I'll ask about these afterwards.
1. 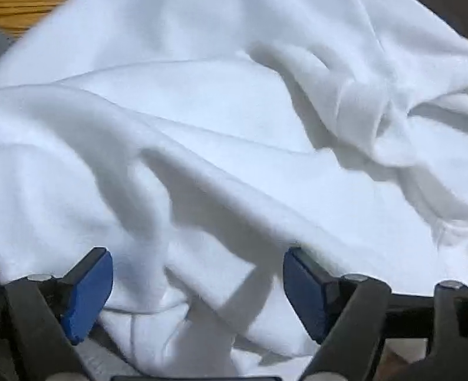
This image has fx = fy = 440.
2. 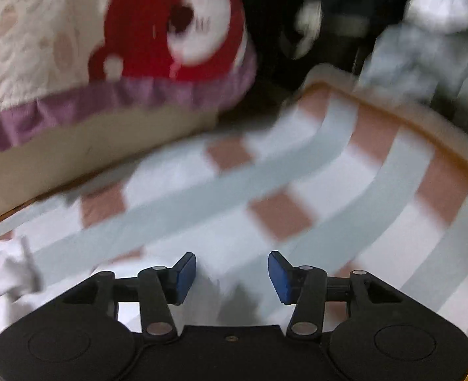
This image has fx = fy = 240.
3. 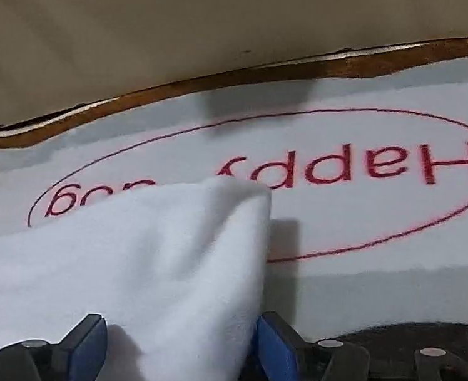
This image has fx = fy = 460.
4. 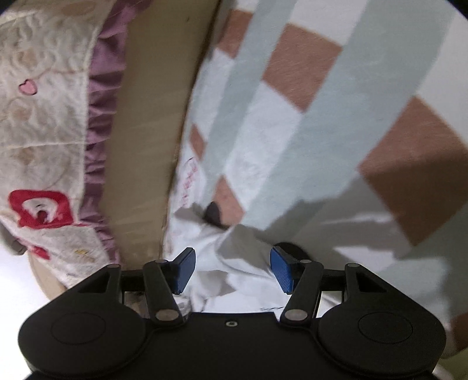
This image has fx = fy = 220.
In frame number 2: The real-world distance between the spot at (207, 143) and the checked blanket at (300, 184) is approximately 0.17 metres.
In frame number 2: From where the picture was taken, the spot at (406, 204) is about 0.27 metres away.
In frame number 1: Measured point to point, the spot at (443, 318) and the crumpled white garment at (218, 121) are 0.14 metres apart.
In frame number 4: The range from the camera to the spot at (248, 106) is 0.21 metres.
